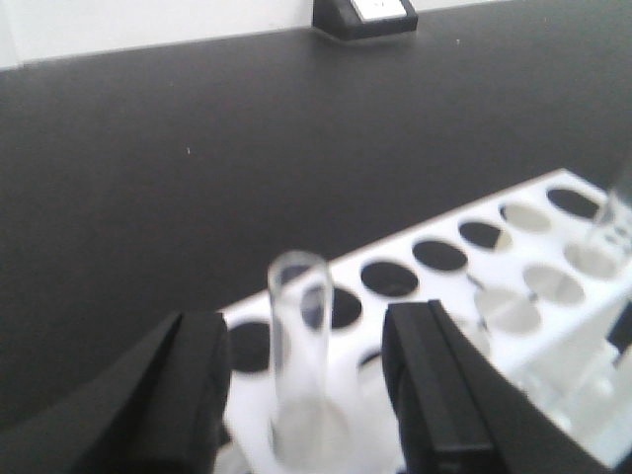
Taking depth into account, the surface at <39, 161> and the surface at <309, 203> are 237 mm apart.
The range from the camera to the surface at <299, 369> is 124 mm.
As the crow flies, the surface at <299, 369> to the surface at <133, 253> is 243 mm.
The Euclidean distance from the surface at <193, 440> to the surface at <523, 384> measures 219 mm.
